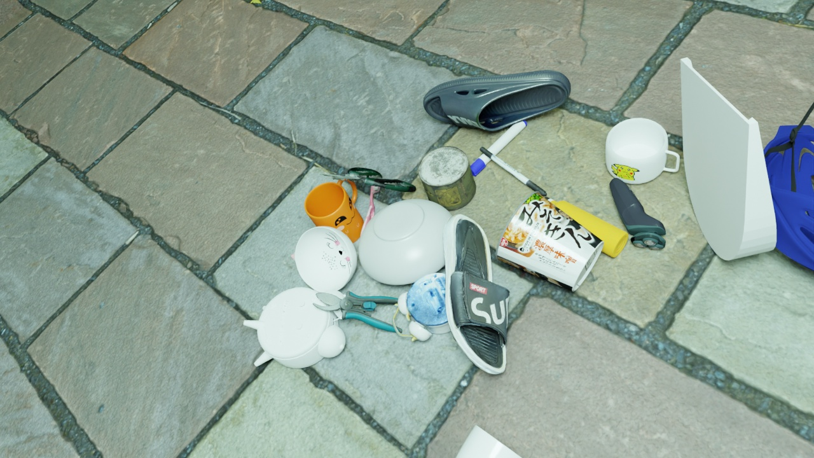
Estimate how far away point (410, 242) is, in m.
0.94
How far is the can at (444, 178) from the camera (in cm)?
102.7
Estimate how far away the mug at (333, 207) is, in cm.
104.8
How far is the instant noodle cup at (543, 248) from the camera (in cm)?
87.8
